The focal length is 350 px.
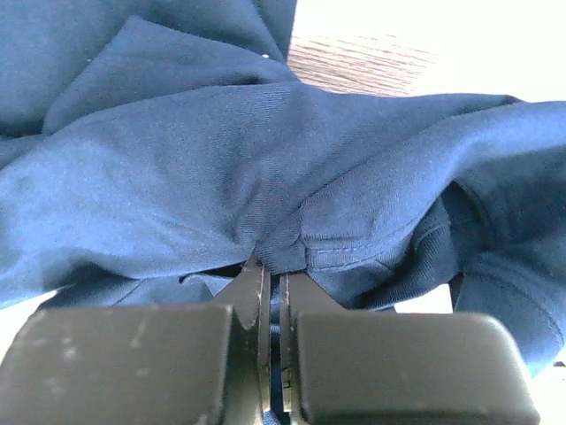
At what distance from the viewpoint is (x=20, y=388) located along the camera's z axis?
30 mm

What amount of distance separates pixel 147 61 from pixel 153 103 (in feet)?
0.087

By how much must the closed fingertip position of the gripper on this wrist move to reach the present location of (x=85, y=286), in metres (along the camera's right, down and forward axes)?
(-0.085, 0.015, 0.002)

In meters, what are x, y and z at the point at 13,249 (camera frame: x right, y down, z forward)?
(-0.110, 0.015, 0.139)

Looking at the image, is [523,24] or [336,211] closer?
[336,211]

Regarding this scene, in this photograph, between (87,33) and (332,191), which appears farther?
(87,33)

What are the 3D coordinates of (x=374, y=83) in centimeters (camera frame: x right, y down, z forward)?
(4.6, -6.6, 17.6)

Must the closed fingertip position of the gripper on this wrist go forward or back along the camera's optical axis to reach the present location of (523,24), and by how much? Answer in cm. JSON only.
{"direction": "forward", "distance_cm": 2.1}

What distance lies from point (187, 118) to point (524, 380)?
114mm

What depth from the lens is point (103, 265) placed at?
145mm

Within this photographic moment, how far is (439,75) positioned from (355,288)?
0.399 feet

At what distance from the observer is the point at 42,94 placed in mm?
151

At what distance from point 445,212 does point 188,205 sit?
0.323ft

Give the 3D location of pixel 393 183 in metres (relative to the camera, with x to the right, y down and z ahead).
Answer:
(0.036, -0.009, 0.113)

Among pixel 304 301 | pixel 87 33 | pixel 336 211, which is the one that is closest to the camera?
pixel 304 301

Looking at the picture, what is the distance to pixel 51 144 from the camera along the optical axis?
12.2cm

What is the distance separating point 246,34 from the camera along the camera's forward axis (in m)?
0.146

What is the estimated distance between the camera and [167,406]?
0.029m

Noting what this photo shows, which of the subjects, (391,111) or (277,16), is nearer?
(391,111)

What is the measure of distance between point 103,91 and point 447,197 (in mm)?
144

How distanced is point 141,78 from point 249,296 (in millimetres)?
98

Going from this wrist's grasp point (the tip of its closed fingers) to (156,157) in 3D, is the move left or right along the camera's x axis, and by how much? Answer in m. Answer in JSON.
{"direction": "left", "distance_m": 0.042}

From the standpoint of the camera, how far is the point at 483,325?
0.034m

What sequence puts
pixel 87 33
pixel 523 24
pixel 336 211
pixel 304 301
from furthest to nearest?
pixel 523 24 → pixel 87 33 → pixel 336 211 → pixel 304 301

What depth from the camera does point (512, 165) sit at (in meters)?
0.125

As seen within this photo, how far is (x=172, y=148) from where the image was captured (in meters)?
0.120

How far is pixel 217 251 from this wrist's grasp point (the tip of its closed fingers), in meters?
0.029
